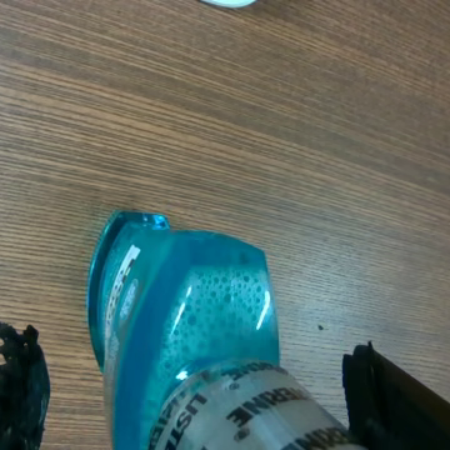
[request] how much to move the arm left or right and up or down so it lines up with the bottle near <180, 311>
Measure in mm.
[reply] left 4 mm, up 14 mm
